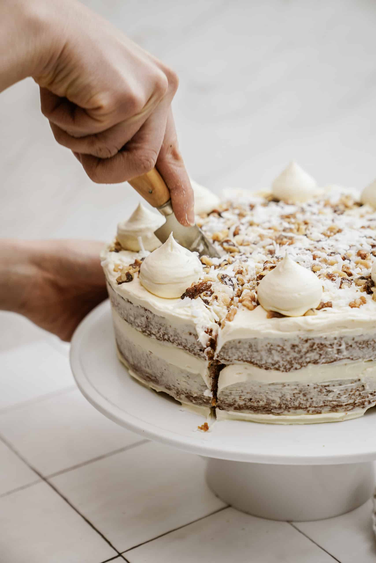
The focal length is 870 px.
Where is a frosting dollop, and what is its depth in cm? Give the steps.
Pixel: (170, 270)
Endpoints: (142, 285), (196, 255)
Apparent size = √((196 − 142)² + (285 − 255)²) = 62 px
Real size ≈ 4.2 cm
Distance from the camera = focal length × real size ÷ apparent size = 870 × 4.2 ÷ 62 = 58.9 cm
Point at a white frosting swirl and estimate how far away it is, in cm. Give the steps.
Pixel: (289, 289)
Endpoints: (257, 289), (322, 289)
Apparent size = 322 − 257 = 65 px
Real size ≈ 4.2 cm
Distance from the camera = focal length × real size ÷ apparent size = 870 × 4.2 ÷ 65 = 56.2 cm
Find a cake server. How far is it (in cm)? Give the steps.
Pixel: (171, 224)
Endpoints: (138, 176), (212, 256)
Apparent size = √((212 − 138)² + (256 − 176)²) = 109 px
Real size ≈ 8.0 cm
Distance from the camera = focal length × real size ÷ apparent size = 870 × 8.0 ÷ 109 = 63.9 cm
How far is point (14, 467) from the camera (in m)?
0.744
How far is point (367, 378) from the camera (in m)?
0.579
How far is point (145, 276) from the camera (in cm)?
60.2
